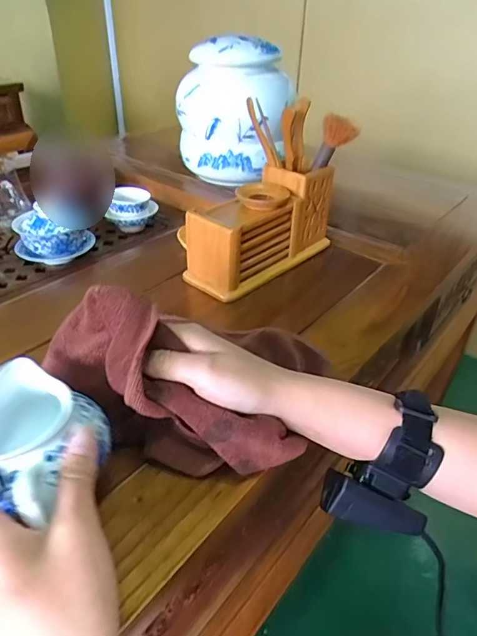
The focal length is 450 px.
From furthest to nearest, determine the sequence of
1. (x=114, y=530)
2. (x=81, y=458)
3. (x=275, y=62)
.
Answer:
(x=275, y=62), (x=114, y=530), (x=81, y=458)

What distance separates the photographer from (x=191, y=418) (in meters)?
0.283

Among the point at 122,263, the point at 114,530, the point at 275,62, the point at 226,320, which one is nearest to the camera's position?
the point at 114,530

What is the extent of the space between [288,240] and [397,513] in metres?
0.323

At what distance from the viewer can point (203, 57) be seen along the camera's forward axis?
0.719m

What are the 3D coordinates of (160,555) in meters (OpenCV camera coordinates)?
(-0.045, 0.137, 0.261)

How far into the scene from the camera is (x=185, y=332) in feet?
1.017

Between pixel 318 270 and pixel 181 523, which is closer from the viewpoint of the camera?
pixel 181 523

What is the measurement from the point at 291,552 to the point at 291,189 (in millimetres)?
383

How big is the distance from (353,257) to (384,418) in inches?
13.05

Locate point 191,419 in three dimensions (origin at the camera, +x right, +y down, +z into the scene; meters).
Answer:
(-0.029, 0.063, 0.283)

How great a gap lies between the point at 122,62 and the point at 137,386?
258.1cm

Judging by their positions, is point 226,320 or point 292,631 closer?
point 226,320

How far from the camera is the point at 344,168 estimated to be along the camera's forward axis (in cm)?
89.4

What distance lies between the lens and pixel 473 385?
5.933 feet

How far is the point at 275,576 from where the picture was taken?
0.412 metres

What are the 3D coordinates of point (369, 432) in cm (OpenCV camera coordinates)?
(8.8, 7.6, 30.2)

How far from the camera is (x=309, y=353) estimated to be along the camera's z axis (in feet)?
1.248

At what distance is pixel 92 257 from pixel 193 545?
49.1cm

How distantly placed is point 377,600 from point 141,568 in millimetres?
969

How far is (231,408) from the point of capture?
0.955 feet

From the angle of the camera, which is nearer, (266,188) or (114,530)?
(114,530)

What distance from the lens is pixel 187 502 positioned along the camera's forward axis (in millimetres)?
288
